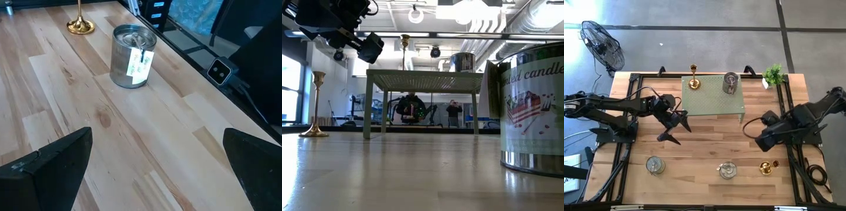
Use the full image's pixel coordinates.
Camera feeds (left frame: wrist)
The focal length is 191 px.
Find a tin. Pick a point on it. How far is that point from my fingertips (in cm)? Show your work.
Where the fingertips would meet: at (159, 140), depth ≈ 11.0 cm
Tin: at (133, 56), depth ≈ 30.9 cm
Forward = object depth − fingertip depth = 30.9 − 11.0 = 19.9 cm
Right of the fingertips ≈ -2.5 cm
Down from the fingertips ≈ -10.2 cm
Distance = √(forward² + right² + down²) = √(19.9² + (-2.5)² + (-10.2)²) = 22.5 cm
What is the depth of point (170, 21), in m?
2.66
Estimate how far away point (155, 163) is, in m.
0.28
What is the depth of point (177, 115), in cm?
34.6
